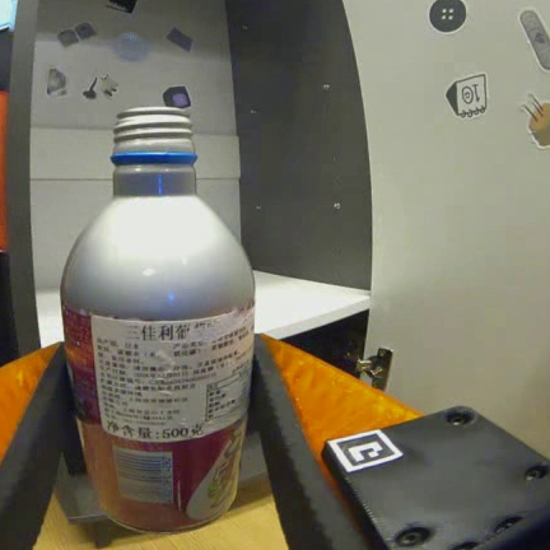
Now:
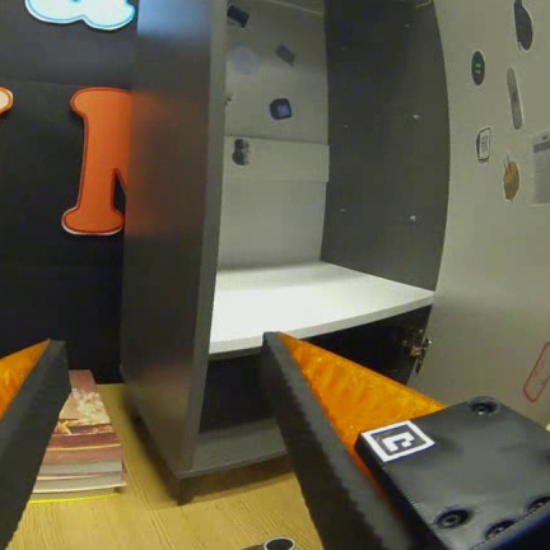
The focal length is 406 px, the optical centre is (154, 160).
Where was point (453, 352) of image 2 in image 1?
[413, 364]
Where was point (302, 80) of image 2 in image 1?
[201, 67]
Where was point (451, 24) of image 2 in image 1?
out of view
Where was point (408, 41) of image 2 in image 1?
[311, 5]
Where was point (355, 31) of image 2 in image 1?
[255, 7]
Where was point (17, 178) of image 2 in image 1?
out of view
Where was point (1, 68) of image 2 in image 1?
out of view
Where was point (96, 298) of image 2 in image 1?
out of view
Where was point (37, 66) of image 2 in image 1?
out of view
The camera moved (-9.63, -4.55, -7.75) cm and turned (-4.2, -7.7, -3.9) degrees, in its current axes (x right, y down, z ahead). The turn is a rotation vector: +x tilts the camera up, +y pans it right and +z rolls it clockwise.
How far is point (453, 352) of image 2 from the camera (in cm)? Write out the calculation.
Match in image 1: (413, 364)
Lens distortion: too large to triangulate
Estimated depth ≈ 35.1 cm
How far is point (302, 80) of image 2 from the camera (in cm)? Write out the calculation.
Match in image 1: (201, 67)
Lens distortion: too large to triangulate
Estimated depth ≈ 67.9 cm
